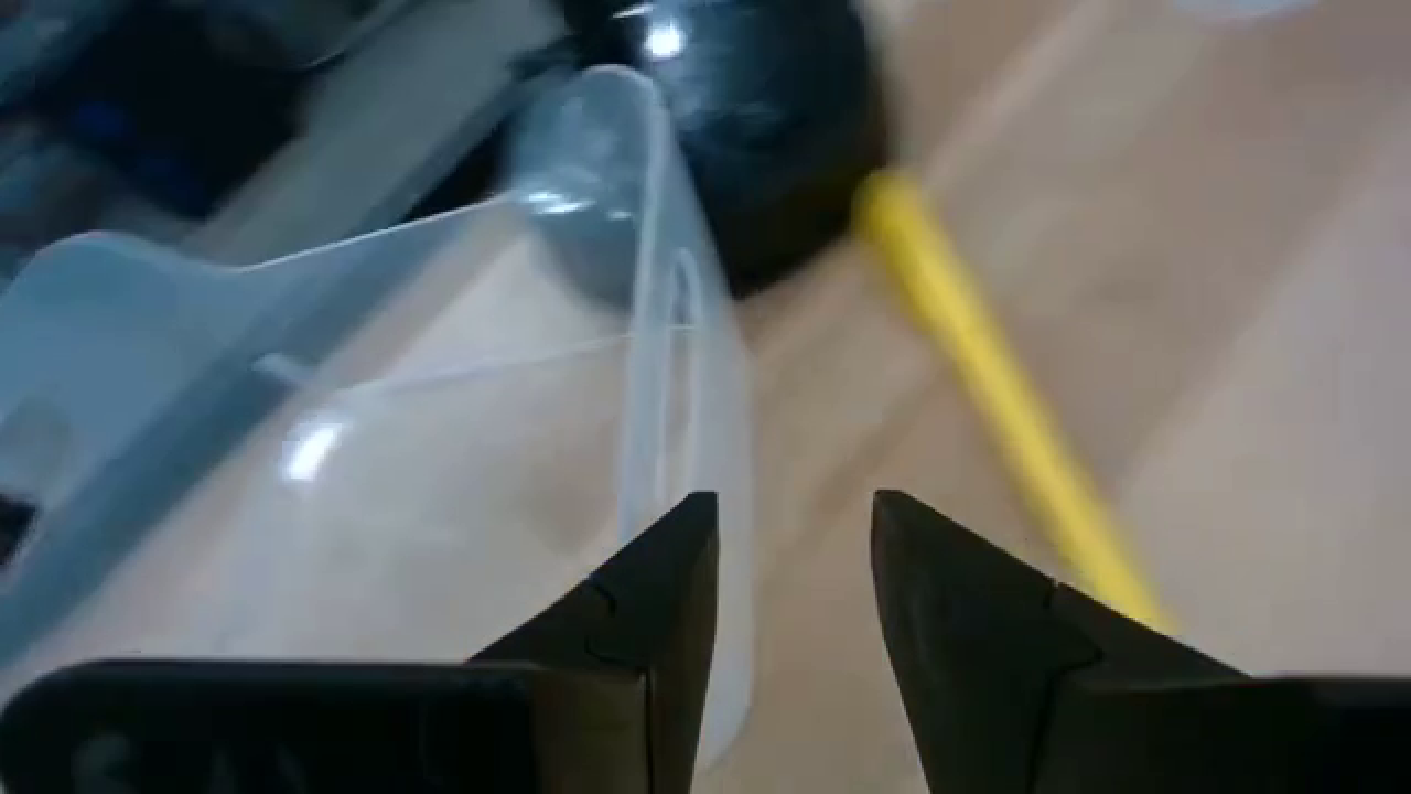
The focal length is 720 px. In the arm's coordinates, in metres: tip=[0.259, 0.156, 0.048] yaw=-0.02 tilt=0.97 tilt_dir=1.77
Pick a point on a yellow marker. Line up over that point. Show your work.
Yellow marker: pixel (995, 398)
Spot straight below the gripper: (830, 616)
Error right in the image ≈ 0.041 m
Error up in the image ≈ 0.045 m
Image right, in the arm's axes = (cos(yaw), sin(yaw)) = (cos(-0.02), sin(-0.02)) = (1.000, -0.020)
Image up, in the arm's axes = (-sin(yaw), cos(yaw)) = (0.020, 1.000)
Move = error right × image right + error up × image up = 0.041 × (1.000, -0.020) + 0.045 × (0.020, 1.000) = (0.042, 0.044) m
New position = tip + move = (0.259, 0.156) + (0.042, 0.044) = (0.301, 0.200) m
Distance to move = √(0.042² + 0.044²) = 0.061 m
Lined up before moving (within 0.02 m)? 0.061 ≥ 0.02, so no
